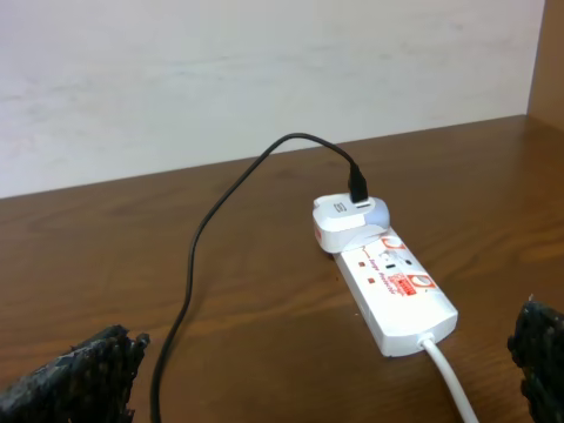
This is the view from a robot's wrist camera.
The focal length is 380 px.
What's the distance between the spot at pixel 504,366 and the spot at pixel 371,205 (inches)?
6.6 in.
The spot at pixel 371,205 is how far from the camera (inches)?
13.9 in.
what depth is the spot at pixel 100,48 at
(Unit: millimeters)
518 mm.
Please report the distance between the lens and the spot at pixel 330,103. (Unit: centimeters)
60.6 cm.
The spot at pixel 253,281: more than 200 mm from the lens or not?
Yes.
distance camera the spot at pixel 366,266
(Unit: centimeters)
33.2 cm.
